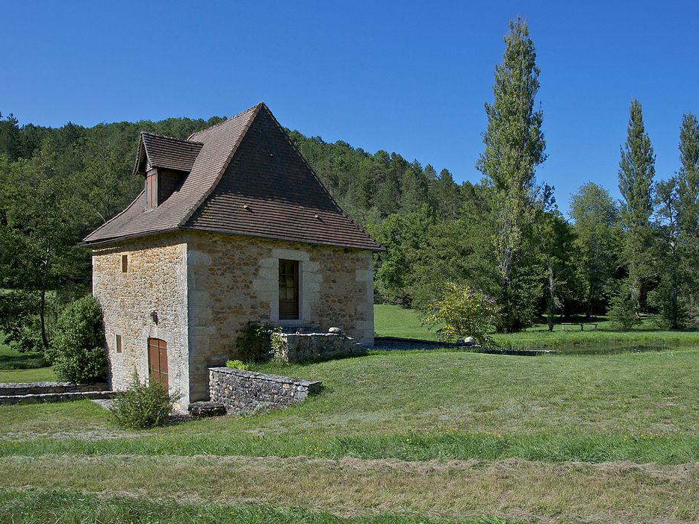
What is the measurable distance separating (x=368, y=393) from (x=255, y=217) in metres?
6.54

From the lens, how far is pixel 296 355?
14.2 metres

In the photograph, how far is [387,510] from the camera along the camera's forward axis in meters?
4.80

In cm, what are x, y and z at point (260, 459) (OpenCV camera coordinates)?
(-104, 231, 649)

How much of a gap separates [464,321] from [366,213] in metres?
56.7

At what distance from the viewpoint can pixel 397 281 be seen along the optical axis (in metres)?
57.1

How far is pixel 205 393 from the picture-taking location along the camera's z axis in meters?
14.0

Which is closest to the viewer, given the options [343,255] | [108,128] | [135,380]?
[135,380]

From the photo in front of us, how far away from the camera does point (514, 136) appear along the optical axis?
3349 cm

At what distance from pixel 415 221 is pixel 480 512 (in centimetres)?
5641

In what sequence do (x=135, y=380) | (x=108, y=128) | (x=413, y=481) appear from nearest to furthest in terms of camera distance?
(x=413, y=481) < (x=135, y=380) < (x=108, y=128)

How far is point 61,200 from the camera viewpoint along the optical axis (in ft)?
99.1

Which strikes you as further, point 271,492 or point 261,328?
point 261,328

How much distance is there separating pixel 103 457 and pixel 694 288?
140 ft

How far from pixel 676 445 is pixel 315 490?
415 cm

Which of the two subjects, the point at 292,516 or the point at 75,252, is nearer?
the point at 292,516

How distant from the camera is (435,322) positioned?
20.0 metres

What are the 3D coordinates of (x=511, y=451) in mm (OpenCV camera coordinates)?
(1849, 2155, 6322)

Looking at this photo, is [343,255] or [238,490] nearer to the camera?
[238,490]

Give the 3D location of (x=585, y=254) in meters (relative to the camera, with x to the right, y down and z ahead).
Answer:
(20.88, -0.63, 49.22)

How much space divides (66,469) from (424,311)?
3020 cm

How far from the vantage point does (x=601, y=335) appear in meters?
31.0

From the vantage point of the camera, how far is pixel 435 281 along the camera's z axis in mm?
36180
